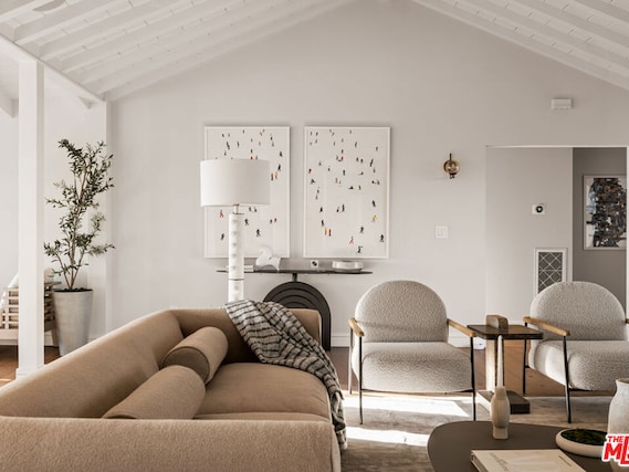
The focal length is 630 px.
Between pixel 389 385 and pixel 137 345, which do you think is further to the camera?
pixel 389 385

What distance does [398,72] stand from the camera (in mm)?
6354

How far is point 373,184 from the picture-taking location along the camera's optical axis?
20.7ft

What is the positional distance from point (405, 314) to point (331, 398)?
1.17 meters

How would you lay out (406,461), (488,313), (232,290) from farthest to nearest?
(488,313) > (232,290) > (406,461)

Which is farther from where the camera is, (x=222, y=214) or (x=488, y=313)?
(x=488, y=313)

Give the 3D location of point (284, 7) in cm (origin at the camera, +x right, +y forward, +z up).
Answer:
(-28, 598, 216)

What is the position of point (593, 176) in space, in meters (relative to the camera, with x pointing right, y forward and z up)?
(3.48, 8.00, 0.75)

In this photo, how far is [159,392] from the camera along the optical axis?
6.29ft

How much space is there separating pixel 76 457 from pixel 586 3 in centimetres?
494

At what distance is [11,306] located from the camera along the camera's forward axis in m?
5.58

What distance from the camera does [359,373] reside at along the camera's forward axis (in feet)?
12.3

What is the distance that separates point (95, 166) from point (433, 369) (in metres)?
4.07

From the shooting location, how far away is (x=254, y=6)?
5647 mm

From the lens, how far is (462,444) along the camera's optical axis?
236 cm

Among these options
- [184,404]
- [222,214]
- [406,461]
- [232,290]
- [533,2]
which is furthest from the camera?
[222,214]

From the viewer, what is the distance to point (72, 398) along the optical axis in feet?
6.02

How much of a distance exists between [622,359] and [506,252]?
4164mm

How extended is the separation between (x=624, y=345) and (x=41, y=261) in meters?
4.16

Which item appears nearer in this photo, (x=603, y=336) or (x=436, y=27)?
(x=603, y=336)

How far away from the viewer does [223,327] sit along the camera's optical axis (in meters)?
3.58

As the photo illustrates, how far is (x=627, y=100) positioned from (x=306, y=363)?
484cm

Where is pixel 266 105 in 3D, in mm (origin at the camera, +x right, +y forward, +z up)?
(-475, 6324, 1301)
